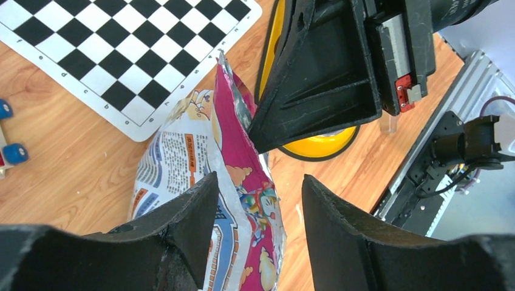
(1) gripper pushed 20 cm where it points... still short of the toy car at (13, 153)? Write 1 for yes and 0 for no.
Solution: 0
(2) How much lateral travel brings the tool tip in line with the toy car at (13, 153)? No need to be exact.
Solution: left 32 cm
